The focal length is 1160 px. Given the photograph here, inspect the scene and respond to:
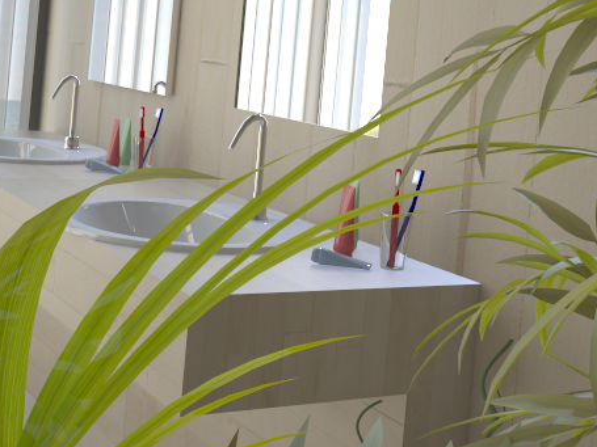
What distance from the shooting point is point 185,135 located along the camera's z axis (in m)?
3.08

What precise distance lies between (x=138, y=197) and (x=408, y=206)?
75 centimetres

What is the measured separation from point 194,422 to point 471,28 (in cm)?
116

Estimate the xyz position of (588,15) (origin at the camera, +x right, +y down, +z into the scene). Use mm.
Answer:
(158, -113, 617)

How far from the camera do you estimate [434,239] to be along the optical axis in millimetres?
2099

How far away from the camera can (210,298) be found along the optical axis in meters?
0.29

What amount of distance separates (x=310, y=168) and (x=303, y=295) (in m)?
1.60

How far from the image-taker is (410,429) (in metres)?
1.96

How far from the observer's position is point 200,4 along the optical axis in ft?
9.86

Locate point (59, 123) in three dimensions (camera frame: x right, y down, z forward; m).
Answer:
(-0.81, -0.34, 4.01)

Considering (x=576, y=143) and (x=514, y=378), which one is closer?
(x=576, y=143)

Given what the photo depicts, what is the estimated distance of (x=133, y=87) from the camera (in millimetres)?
3350

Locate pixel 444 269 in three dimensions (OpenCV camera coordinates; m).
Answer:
(0.26, 0.08, 2.08)

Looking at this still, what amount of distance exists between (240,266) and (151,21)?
145 cm

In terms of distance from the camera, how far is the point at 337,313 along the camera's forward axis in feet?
6.08

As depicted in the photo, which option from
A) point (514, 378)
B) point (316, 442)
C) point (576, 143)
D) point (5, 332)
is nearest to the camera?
point (5, 332)

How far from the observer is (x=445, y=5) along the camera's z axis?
206cm

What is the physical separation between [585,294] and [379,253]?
167 centimetres

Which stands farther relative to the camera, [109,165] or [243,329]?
[109,165]

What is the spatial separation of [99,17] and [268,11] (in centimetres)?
110

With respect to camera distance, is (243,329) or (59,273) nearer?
(243,329)

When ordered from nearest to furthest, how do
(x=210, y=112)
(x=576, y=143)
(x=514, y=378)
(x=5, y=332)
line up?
(x=5, y=332), (x=576, y=143), (x=514, y=378), (x=210, y=112)

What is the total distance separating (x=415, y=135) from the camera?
2149 millimetres
